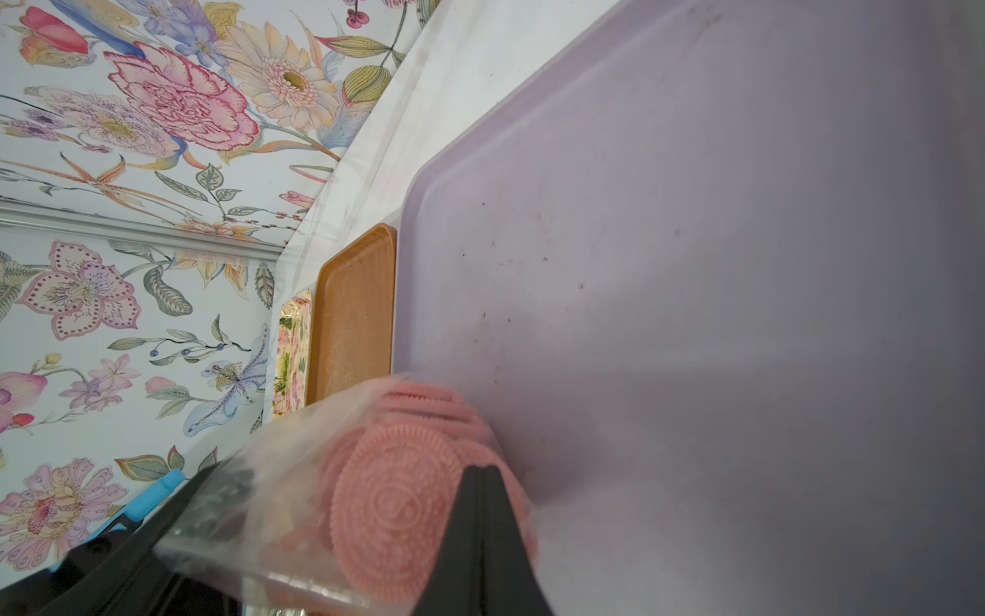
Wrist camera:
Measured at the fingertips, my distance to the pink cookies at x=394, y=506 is 2.4cm.
